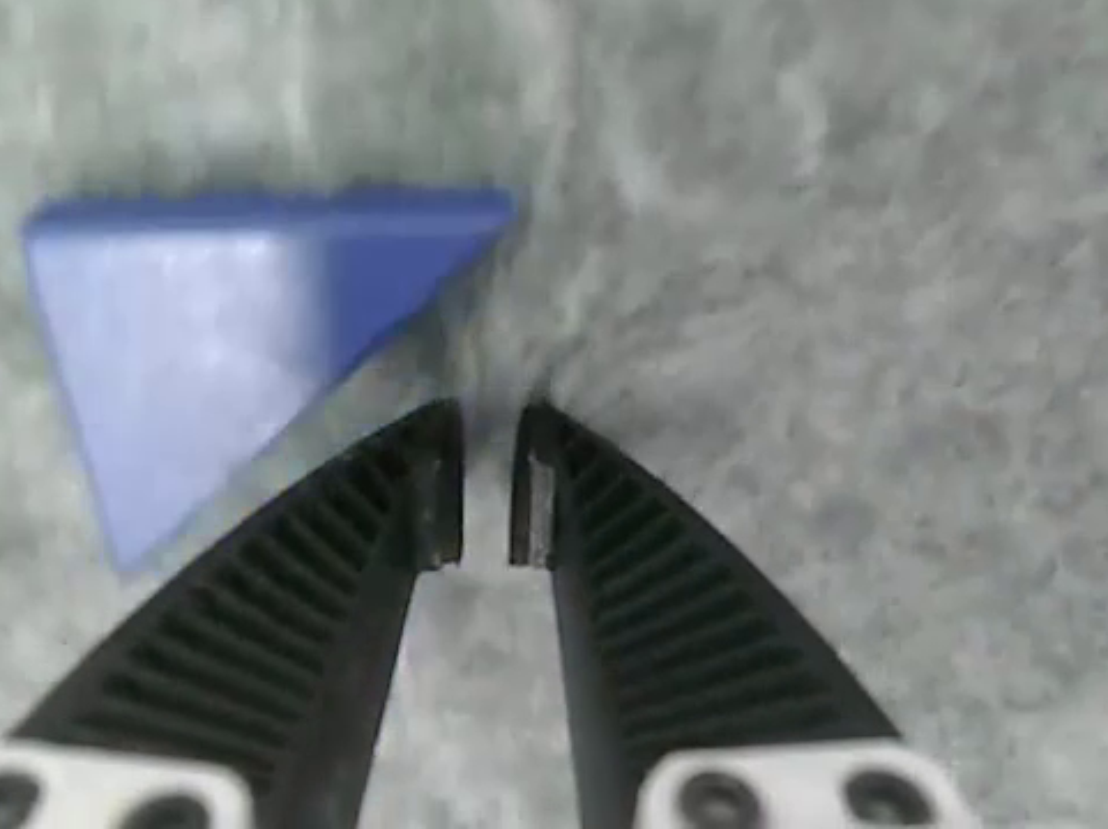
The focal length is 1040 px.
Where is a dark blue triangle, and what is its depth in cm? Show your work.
Position in the image: (208, 321)
Edge pixels: (144, 196), (324, 393)
Size in the image = √((324 − 144)² + (393 − 196)²) = 267 px
Actual size ≈ 2.7 cm
Depth = focal length × actual size ÷ size in the image = 1040 × 2.7 ÷ 267 = 10.5 cm
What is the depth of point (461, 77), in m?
0.10
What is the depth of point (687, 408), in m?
0.12
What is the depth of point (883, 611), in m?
0.13
